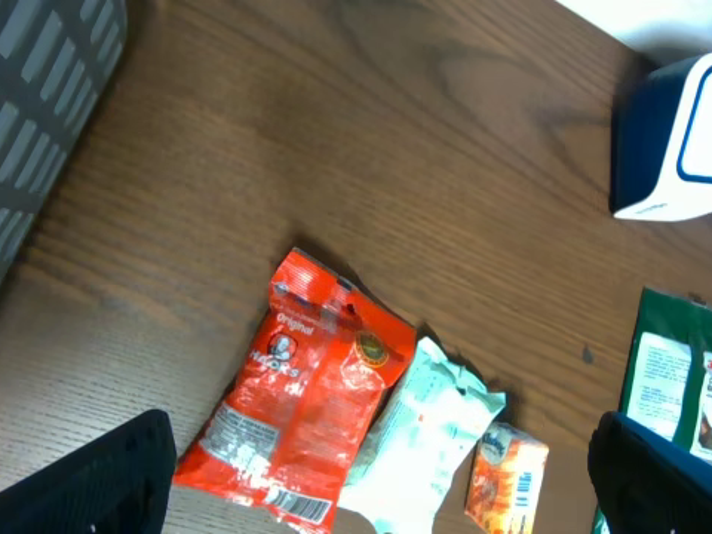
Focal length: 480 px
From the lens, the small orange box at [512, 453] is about 33.5cm away.
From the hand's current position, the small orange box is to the right.
